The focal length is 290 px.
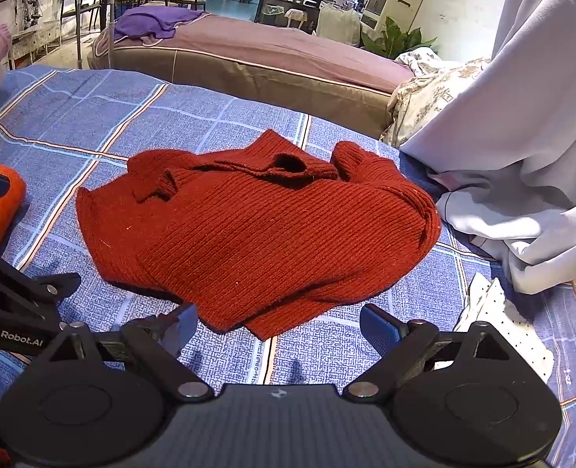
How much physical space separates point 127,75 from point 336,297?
61.1 cm

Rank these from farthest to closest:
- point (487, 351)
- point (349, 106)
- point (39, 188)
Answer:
point (349, 106) > point (39, 188) > point (487, 351)

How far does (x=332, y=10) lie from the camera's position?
1.832m

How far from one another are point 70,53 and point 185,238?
10.838 feet

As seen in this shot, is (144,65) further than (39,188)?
Yes

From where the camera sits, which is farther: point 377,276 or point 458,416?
point 377,276

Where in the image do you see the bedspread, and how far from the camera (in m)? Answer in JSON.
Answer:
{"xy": [67, 109], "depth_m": 0.399}

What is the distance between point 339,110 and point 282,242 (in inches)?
32.48

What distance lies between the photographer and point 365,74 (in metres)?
0.909

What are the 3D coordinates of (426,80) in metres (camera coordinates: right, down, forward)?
(0.491, -0.544, 0.840)

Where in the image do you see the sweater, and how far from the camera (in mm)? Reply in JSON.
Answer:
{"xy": [253, 234], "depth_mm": 260}

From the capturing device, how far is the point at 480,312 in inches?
13.69

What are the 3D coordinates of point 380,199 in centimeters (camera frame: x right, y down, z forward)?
(10.0, -3.7, 30.2)

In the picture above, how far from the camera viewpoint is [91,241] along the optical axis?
0.246 meters

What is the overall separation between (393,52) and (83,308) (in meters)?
2.144

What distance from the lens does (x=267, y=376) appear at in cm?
24.4

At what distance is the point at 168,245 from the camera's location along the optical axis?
245 mm

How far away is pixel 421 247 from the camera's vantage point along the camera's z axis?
30.2cm

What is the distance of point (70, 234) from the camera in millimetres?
268
